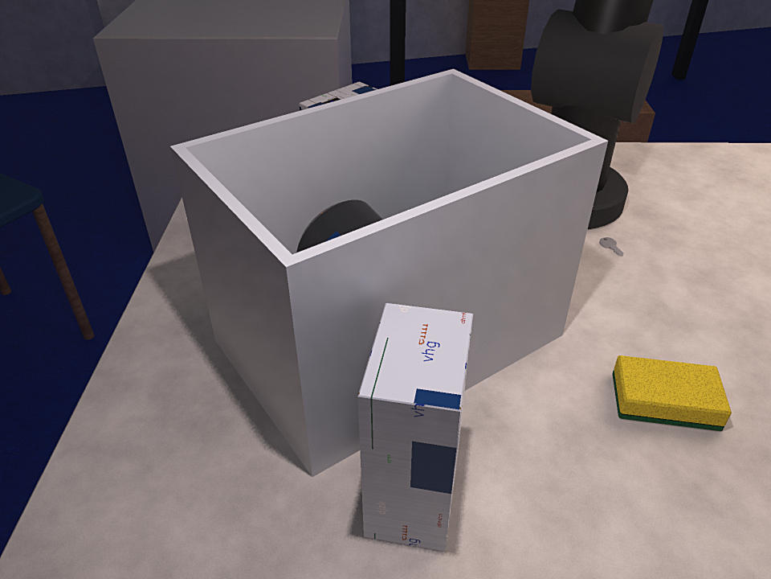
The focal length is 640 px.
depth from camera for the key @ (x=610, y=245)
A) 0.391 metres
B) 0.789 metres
B
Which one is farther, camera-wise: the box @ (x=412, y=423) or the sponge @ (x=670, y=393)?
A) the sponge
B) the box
A
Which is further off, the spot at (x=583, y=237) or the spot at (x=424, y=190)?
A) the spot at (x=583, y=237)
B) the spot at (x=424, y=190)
B
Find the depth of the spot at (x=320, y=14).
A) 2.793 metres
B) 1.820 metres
B
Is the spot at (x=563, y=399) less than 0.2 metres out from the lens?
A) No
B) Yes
A
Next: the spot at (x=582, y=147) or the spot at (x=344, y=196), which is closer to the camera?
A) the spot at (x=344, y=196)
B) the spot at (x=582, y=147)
B
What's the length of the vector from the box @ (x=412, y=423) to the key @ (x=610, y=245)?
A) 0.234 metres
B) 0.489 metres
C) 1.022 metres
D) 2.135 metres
B
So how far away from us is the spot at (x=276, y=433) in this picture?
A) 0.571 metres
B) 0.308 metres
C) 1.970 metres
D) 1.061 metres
A
